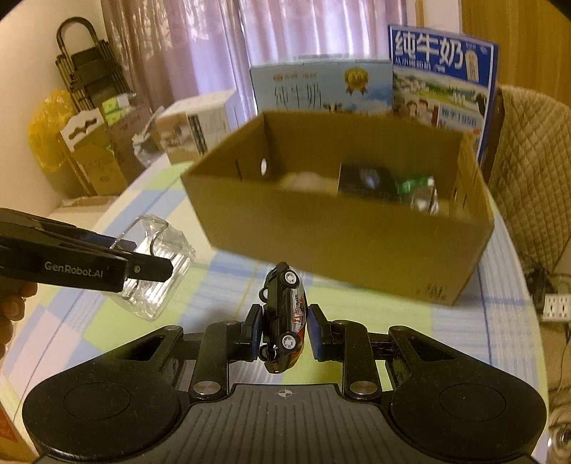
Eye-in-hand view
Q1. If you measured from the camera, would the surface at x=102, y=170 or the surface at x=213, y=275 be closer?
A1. The closer one is the surface at x=213, y=275.

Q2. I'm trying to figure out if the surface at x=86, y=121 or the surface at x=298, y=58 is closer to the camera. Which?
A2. the surface at x=298, y=58

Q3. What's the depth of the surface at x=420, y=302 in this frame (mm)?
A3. Approximately 276 mm.

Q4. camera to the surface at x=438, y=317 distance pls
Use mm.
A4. Depth: 259 mm.

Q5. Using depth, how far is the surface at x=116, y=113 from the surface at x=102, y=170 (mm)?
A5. 375 mm or so.

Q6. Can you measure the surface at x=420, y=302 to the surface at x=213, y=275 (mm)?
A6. About 263 mm apart.

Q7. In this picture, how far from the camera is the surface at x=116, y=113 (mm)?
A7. Maybe 1120 mm.

